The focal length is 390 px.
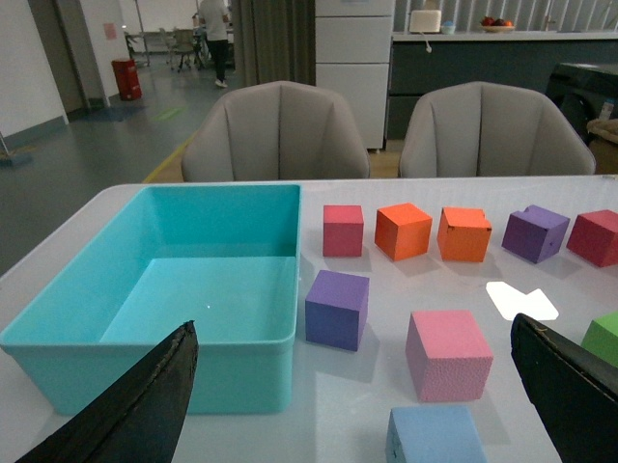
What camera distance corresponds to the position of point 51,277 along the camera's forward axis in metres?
0.553

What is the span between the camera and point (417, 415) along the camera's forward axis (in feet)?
0.934

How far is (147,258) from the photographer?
0.564 meters

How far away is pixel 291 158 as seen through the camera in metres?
1.040

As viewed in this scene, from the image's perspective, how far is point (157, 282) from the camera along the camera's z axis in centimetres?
53.5

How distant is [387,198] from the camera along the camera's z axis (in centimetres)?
77.4

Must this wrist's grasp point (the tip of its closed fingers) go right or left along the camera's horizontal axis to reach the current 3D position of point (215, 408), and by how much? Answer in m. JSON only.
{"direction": "left", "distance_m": 0.093}

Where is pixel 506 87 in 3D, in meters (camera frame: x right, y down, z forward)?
(0.549, -0.417, 1.062)

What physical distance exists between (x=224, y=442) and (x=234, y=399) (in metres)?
0.038

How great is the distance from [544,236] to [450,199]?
0.250 m

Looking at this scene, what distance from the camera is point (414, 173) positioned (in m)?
0.971

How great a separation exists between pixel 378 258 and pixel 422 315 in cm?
20.9

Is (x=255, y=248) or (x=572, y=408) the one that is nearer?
(x=572, y=408)

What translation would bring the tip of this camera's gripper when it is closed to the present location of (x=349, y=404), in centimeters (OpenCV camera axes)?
(2.9, 13.9, 26.5)

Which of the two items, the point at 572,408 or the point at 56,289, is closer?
the point at 572,408

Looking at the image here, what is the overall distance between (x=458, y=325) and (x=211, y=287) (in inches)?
12.46

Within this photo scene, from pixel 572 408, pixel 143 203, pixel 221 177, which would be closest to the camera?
pixel 572 408

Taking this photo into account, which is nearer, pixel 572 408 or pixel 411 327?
pixel 572 408

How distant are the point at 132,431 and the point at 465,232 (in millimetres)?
538

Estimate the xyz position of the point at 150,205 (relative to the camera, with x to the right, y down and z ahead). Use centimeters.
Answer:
(-23.7, -4.7, 57.3)

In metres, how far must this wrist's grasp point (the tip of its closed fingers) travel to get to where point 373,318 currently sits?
0.383

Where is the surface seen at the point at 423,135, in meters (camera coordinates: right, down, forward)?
(0.295, -0.262, 0.989)

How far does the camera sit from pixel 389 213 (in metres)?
0.570

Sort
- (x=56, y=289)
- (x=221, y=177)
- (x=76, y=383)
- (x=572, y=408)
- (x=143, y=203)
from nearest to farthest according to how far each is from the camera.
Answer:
(x=572, y=408), (x=76, y=383), (x=56, y=289), (x=143, y=203), (x=221, y=177)

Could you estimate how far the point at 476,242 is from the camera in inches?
21.55

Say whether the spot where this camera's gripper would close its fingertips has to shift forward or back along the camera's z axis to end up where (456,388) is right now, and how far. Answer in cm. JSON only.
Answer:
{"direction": "forward", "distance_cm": 25.3}

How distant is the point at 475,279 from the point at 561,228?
148 mm
